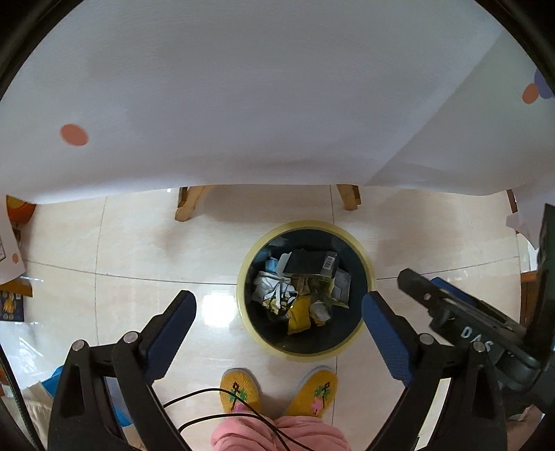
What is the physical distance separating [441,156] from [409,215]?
2.309 ft

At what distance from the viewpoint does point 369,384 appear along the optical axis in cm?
50.9

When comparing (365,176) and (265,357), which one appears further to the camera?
(265,357)

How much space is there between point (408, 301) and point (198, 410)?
739 millimetres

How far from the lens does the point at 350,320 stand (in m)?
0.359

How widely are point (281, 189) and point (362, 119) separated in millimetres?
577

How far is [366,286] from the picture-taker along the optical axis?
0.343 m

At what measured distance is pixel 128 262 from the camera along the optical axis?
0.524m

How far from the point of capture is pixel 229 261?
560 mm

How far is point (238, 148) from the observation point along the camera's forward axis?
0.225 ft

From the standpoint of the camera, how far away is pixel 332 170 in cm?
8.8

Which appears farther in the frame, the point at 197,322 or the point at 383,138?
the point at 197,322

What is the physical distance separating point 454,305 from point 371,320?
58 mm

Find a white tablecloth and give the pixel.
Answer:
(243, 104)

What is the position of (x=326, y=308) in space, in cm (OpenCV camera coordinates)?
(10.7, 15.7, 42.9)

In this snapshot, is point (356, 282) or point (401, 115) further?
point (356, 282)

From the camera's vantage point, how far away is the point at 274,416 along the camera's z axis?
0.464m

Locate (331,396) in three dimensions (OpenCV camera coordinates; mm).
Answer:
(153, 449, 459)
